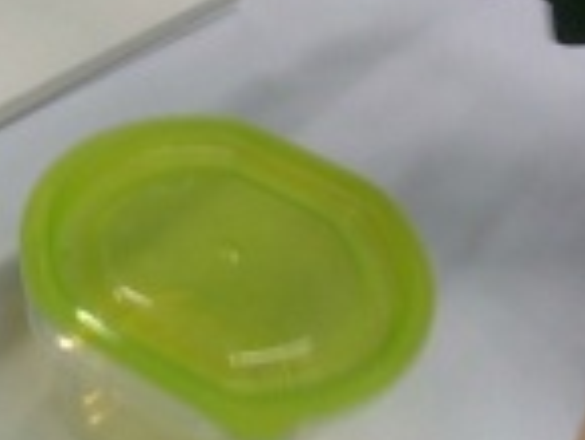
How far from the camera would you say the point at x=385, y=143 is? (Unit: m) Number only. 0.392
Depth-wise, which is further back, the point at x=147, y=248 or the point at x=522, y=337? point at x=522, y=337
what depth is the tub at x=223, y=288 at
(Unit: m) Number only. 0.236
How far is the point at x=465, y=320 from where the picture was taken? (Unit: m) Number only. 0.320
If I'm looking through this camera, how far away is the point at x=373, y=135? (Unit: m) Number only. 0.396
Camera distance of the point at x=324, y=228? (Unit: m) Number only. 0.244
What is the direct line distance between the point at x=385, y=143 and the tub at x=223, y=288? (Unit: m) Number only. 0.175
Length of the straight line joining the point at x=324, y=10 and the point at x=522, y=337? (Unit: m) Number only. 0.225
